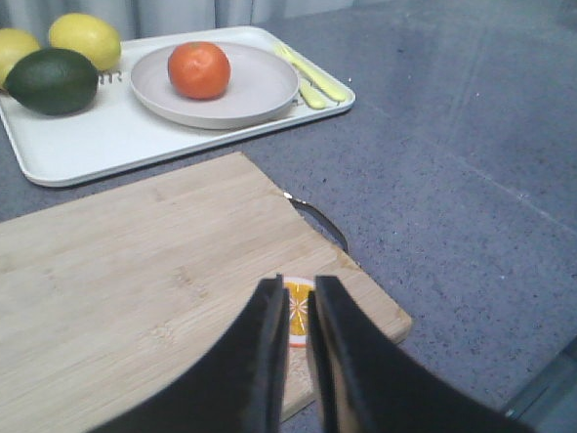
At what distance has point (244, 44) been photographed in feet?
2.327

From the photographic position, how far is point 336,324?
0.095 meters

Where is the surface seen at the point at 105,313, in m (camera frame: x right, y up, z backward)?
(-0.120, -0.063, -0.323)

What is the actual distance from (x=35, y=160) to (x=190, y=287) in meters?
0.227

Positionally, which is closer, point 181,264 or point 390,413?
point 390,413

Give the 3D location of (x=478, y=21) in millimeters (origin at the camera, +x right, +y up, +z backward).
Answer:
(362, 372, -896)

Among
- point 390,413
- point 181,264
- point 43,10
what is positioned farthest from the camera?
point 43,10

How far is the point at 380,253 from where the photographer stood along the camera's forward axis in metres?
0.407

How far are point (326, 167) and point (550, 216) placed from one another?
0.729 feet

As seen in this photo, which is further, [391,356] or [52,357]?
[52,357]

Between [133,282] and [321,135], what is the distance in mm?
285

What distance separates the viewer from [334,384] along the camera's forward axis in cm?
8.7

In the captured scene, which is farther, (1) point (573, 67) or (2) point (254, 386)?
(1) point (573, 67)

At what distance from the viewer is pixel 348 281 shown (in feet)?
1.180

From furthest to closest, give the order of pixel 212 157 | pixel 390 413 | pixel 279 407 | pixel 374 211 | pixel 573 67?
pixel 573 67
pixel 212 157
pixel 374 211
pixel 279 407
pixel 390 413

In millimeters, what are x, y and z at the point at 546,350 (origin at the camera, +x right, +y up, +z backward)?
(185, -96, -347)

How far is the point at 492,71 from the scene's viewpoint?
0.720 meters

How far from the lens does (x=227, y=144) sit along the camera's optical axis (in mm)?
514

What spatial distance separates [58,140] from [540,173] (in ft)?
1.665

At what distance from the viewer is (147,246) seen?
1.214 ft

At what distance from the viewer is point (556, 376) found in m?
0.332

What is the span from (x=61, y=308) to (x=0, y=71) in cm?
32.3

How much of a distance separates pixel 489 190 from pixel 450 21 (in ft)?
1.736
